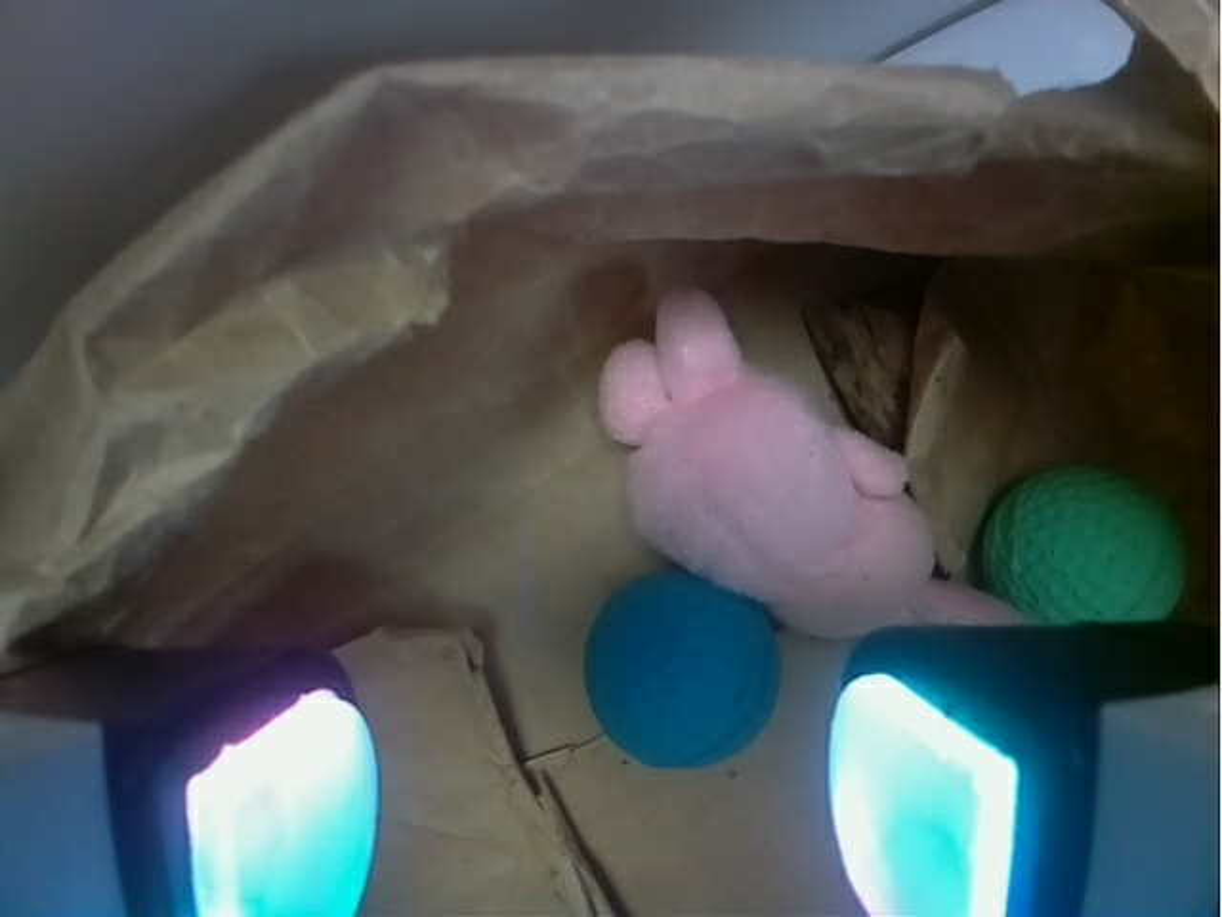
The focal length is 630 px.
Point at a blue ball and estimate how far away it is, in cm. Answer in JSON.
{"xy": [682, 671], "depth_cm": 11.5}
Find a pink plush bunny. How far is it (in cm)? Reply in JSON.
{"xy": [764, 490], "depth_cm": 10.4}
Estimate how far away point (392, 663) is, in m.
0.143
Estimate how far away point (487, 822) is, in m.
0.143
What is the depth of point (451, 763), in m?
0.143
